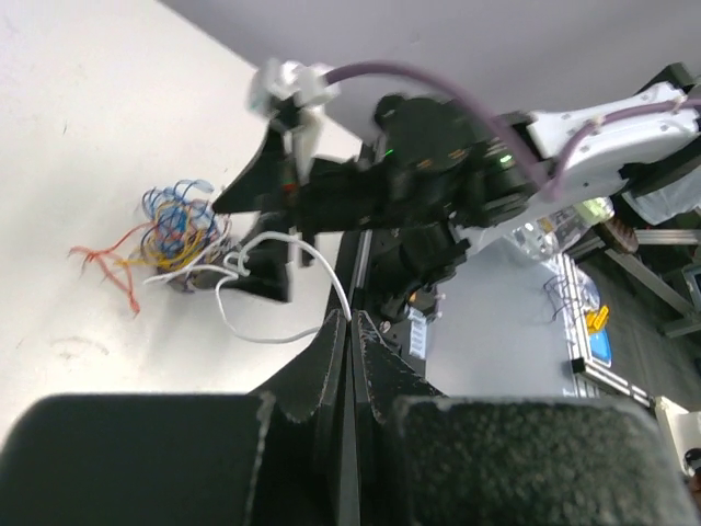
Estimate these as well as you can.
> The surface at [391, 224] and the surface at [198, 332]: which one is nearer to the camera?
The surface at [391, 224].
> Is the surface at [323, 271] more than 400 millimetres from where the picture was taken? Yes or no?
Yes.
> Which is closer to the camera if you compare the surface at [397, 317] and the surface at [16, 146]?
The surface at [16, 146].
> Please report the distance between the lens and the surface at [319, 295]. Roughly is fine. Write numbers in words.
Five hundred fifty-one millimetres.
